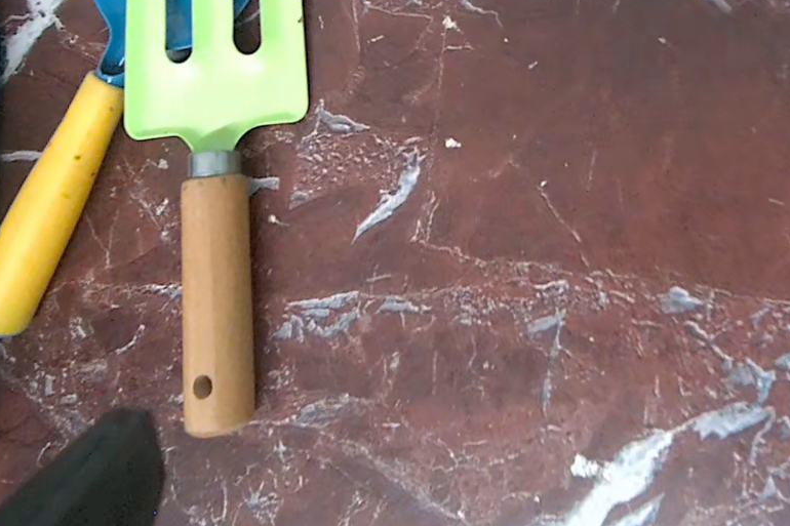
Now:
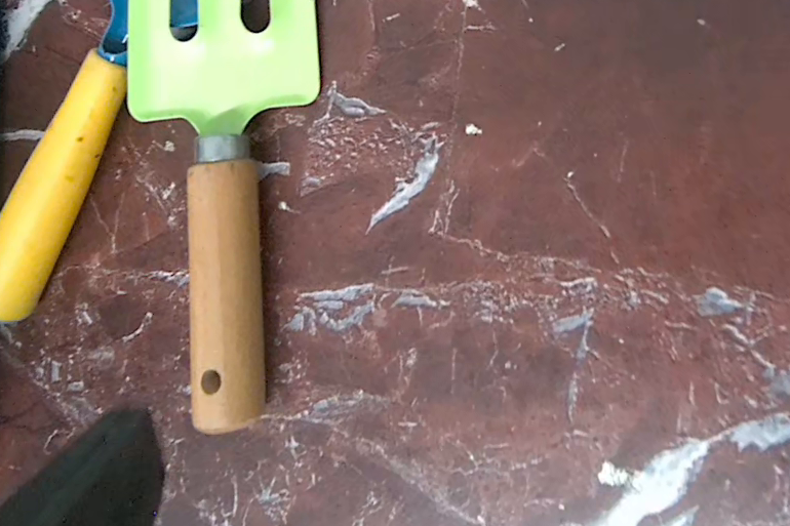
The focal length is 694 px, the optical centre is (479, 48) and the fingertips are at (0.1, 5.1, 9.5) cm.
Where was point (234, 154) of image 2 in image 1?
[226, 169]
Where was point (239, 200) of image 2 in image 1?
[231, 213]
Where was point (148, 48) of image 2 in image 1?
[144, 70]
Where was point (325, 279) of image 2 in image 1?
[313, 288]
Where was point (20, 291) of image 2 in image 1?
[17, 305]
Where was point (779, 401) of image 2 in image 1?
[737, 391]
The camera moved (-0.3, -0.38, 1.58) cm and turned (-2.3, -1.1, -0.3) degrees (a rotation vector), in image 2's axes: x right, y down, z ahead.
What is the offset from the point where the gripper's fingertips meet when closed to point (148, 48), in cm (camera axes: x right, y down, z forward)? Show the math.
Same point in image 1: (144, 70)
Lens distortion: small
Corrected for the turn = (144, 70) rotated by (2.3, 1.1, 0.3) degrees = (160, 40)
Parallax in x = 160 - 148 = 12 px
Pixels from centre = 160 - 479 = -319 px
Depth = (focal length · move right - pixels from centre · move ahead) / parallax = (694 · (-0.3) - (-319) · 1.58) / 12 = (-208.2 - (-504.02)) / 12 = 295.82 / 12 = 24.7 cm
Right of the camera = (x - centre x) · depth / focal length = (148 - 479) · 24.7 / 694 = -11.8 cm
Down from the camera = (y - centre y) · depth / focal length = (48 - 48) · 24.7 / 694 = 0.0 cm
From the fingertips = (right, down, depth) - fingertips = (-11.8, 0.0, 24.7) - (0.1, 5.1, 9.5) = (-11.9, -5.1, 15.2) cm
Between the fingers? no
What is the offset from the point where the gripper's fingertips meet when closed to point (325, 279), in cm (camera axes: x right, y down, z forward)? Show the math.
Same point in image 1: (313, 288)
Lens distortion: small
Corrected for the turn = (313, 288) rotated by (2.3, 1.1, 0.3) degrees = (328, 255)
Parallax in y = 255 - 279 = -24 px
Pixels from centre = 255 - 48 = 207 px
Depth = (focal length · move down - pixels from centre · move ahead) / parallax = (694 · (-0.38) - 207 · 1.58) / (-24) = (-263.72 - 327.06) / (-24) = -590.78 / (-24) = 24.6 cm
Right of the camera ≈ -5.5 cm
Down from the camera ≈ 7.6 cm
From the fingertips = (right, down, depth) - fingertips = (-5.5, 7.6, 24.6) - (0.1, 5.1, 9.5) = (-5.6, 2.5, 15.1) cm
Between the fingers? no
